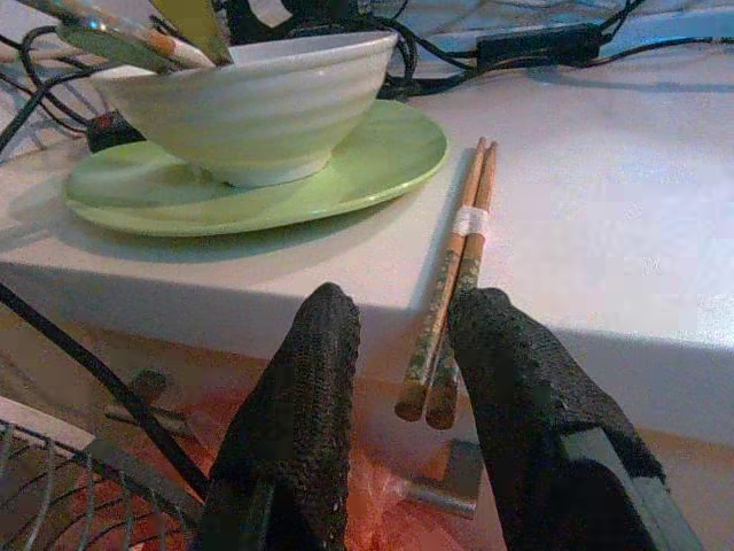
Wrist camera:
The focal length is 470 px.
Seen from the camera, the shiny green plate at <379, 155> lies at a depth of 0.294 metres.
Seen from the camera, the glossy ribbed white bowl at <258, 109> lies at a depth of 0.209 metres.
Seen from the camera, the spot at pixel <521, 323> lies at a depth of 0.082 metres.
Seen from the camera, the spot at pixel <660, 394> lies at a depth of 0.143 metres.
Seen from the camera, the spot at pixel <625, 96> lies at a depth of 0.382 metres.
Seen from the camera, the spot at pixel <397, 494> lies at a depth of 0.199 metres.
The spot at pixel <335, 141> has a depth from the camera of 0.266 metres.
